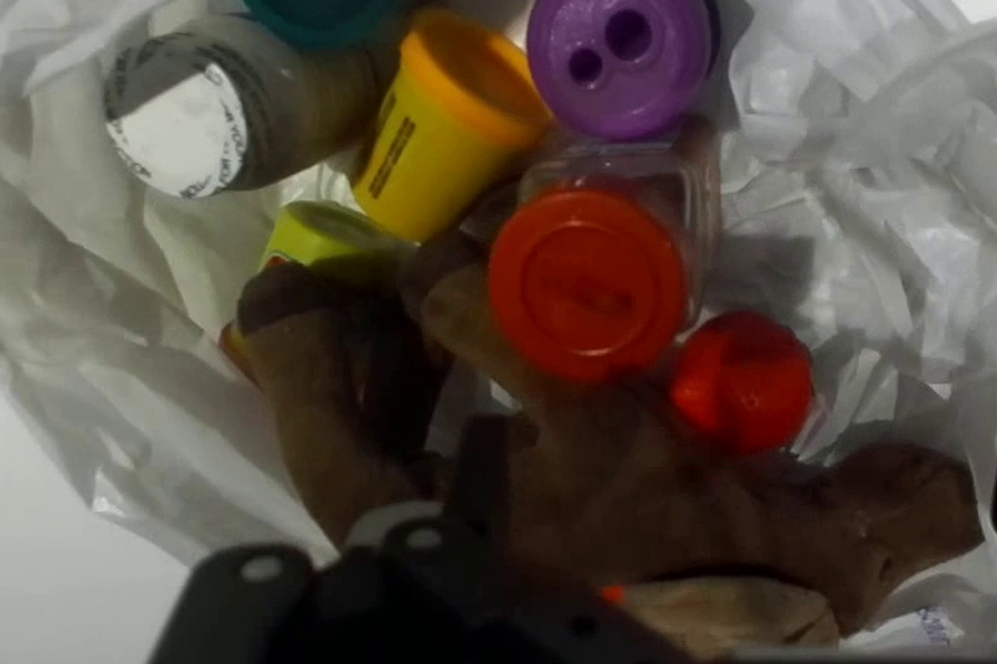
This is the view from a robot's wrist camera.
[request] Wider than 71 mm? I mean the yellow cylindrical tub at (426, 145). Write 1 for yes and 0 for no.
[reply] 0
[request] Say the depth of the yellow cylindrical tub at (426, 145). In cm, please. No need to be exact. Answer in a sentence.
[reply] The distance between the lens and the yellow cylindrical tub at (426, 145) is 26 cm.
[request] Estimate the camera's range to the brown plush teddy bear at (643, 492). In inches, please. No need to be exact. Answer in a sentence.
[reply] Seen from the camera, the brown plush teddy bear at (643, 492) lies at a depth of 10 in.
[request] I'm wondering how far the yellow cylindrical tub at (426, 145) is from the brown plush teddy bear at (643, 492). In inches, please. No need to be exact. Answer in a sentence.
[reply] The distance separating the brown plush teddy bear at (643, 492) and the yellow cylindrical tub at (426, 145) is roughly 5 in.
